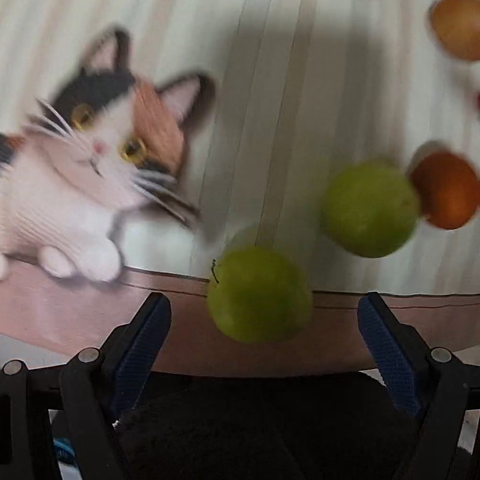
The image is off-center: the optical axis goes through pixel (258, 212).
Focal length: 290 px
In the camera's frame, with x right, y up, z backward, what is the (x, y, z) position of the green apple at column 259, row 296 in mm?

(-2, -38, -135)

